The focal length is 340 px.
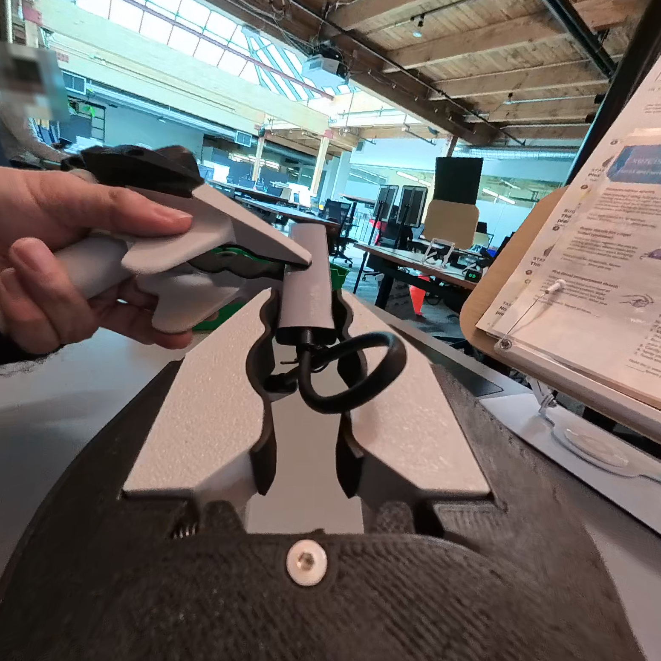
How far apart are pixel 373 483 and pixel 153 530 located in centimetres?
4.1

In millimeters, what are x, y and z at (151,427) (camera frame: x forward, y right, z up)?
(72, -39, -21)

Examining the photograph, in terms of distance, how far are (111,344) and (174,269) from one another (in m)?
0.242

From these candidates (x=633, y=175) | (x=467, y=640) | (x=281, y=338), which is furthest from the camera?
(x=633, y=175)

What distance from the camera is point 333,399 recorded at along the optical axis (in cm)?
9.2

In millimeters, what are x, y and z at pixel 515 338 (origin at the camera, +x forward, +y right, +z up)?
(378, 191, -8)

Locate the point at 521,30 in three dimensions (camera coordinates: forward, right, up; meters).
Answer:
(4.114, 2.188, 3.494)

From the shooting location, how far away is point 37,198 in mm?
143

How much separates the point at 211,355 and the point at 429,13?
6001 mm

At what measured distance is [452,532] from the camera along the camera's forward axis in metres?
0.059

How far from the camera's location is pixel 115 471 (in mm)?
63

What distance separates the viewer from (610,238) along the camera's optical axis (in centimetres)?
38.4

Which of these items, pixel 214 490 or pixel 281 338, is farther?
pixel 281 338

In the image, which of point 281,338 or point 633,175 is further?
point 633,175

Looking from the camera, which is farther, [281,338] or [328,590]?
[281,338]

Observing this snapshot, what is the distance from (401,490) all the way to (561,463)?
40.8 centimetres

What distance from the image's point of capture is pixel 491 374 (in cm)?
60.6

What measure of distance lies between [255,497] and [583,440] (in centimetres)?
40.3

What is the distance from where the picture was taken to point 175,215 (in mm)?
150

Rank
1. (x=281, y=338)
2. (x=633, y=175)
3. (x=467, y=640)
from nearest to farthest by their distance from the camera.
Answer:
(x=467, y=640) → (x=281, y=338) → (x=633, y=175)

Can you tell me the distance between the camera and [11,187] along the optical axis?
13.9cm

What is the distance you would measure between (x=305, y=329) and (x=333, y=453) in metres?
0.212

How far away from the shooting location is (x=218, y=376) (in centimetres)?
8.6
